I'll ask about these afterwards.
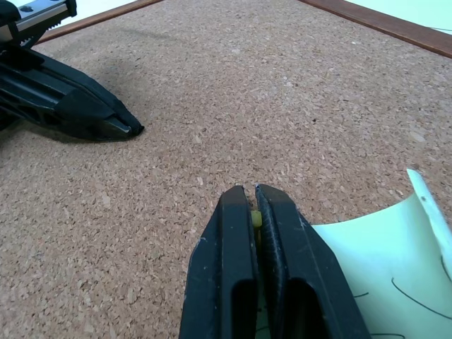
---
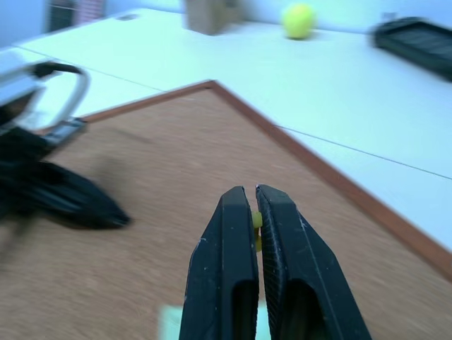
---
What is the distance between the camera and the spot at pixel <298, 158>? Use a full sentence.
The spot at pixel <298, 158> appears at a camera distance of 0.258 m.
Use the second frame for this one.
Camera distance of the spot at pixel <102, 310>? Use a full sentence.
The depth of the spot at pixel <102, 310> is 0.164 m.
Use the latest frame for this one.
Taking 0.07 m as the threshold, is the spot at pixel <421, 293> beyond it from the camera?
yes
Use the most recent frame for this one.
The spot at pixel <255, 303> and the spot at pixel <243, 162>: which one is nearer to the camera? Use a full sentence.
In the depth comparison of the spot at pixel <255, 303> and the spot at pixel <243, 162>, the closer one is the spot at pixel <255, 303>.
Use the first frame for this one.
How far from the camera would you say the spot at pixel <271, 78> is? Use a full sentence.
The depth of the spot at pixel <271, 78> is 0.159 m.
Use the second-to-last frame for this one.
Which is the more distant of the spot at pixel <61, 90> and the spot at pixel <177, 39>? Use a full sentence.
Of the spot at pixel <61, 90> and the spot at pixel <177, 39>, the one sitting further away is the spot at pixel <177, 39>.
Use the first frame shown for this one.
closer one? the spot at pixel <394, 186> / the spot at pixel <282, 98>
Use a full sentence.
Between the spot at pixel <394, 186> and the spot at pixel <282, 98>, the one closer to the camera is the spot at pixel <394, 186>.
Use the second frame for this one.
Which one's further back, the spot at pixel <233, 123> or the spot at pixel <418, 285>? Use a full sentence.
Comparing the spot at pixel <233, 123> with the spot at pixel <418, 285>, the object at greater depth is the spot at pixel <233, 123>.
